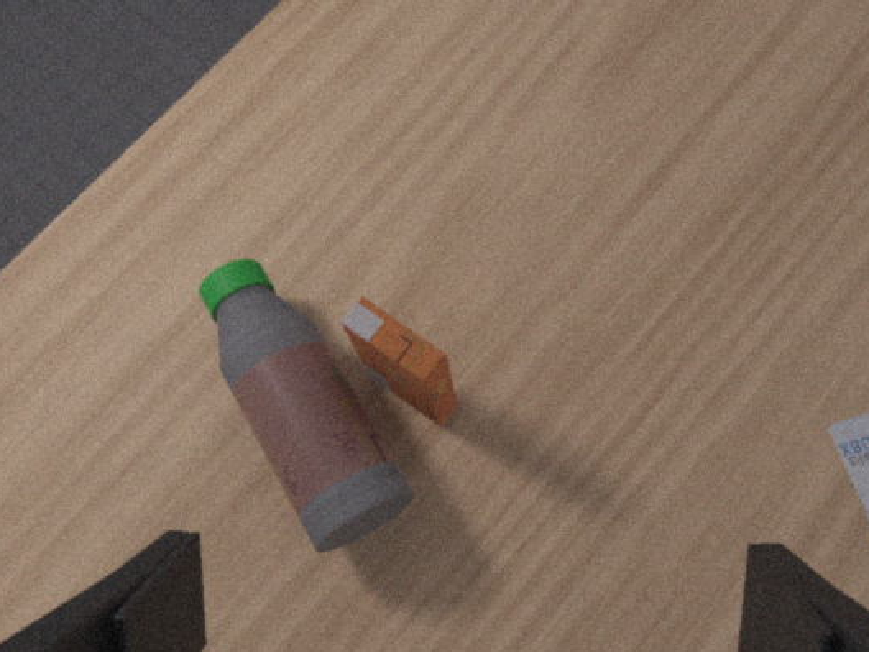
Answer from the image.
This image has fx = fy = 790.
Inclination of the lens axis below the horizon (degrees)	68°
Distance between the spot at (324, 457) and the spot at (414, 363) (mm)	53 mm
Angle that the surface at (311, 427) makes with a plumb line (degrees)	87°
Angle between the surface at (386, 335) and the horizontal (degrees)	0°
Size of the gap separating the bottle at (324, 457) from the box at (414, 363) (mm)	9 mm
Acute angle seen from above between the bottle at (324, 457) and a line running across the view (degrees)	60°
